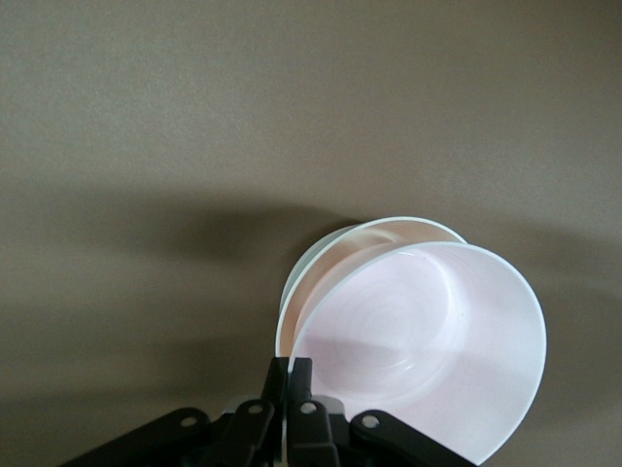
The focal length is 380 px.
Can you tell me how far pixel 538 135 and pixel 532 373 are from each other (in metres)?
0.160

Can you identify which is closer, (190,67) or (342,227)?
(190,67)

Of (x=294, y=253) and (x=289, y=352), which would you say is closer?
(x=289, y=352)

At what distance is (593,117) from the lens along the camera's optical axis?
0.850 feet

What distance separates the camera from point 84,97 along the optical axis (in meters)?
0.170

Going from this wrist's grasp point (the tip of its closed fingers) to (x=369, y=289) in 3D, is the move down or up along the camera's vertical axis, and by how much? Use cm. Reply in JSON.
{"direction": "up", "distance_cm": 3.5}

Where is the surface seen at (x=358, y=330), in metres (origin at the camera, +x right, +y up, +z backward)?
(0.024, -0.050, -0.205)

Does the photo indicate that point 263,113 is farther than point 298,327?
Yes

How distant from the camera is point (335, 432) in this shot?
0.368 ft

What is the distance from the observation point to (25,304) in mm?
181

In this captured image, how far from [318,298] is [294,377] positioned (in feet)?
0.110

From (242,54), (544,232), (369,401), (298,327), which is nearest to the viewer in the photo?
(298,327)

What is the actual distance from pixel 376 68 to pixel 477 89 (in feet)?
0.224

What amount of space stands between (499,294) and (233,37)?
17.9 centimetres

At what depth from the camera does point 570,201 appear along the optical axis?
10.60 inches

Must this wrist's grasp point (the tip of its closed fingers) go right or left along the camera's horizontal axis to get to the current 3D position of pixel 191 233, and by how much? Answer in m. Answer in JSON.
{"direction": "left", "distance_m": 0.054}

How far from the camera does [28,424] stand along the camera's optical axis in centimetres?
19.4

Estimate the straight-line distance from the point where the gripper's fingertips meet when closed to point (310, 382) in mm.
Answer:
26

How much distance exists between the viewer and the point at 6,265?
0.175m

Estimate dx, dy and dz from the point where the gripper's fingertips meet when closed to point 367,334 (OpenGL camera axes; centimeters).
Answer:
(4.0, 0.9, -4.2)

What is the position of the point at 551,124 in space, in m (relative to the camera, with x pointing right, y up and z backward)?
(0.159, 0.076, -0.250)

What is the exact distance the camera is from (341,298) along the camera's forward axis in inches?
7.84

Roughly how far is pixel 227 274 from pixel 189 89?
0.096 m

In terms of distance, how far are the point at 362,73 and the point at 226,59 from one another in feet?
0.237

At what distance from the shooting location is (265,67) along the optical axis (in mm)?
190

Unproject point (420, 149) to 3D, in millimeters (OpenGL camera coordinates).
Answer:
(64, 53, -225)

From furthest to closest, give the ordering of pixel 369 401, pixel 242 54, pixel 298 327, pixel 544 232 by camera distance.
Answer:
1. pixel 544 232
2. pixel 369 401
3. pixel 242 54
4. pixel 298 327
